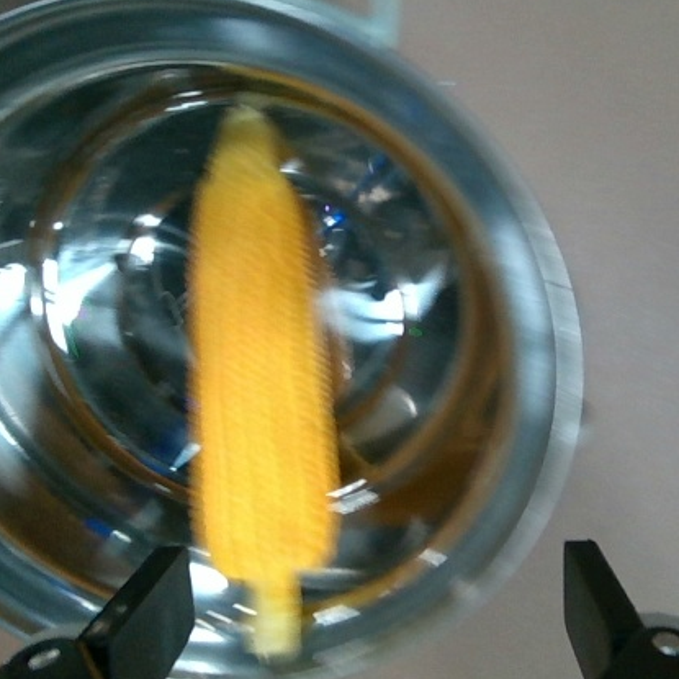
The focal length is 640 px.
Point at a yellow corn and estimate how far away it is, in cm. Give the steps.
Pixel: (262, 403)
Edges: (267, 120), (267, 660)
Apparent size = 660 − 120 = 540 px
True size ≈ 21.2 cm
Depth = focal length × true size ÷ apparent size = 640 × 21.2 ÷ 540 = 25.1 cm
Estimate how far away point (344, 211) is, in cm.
31.7
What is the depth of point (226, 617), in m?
0.26
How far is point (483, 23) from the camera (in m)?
0.30
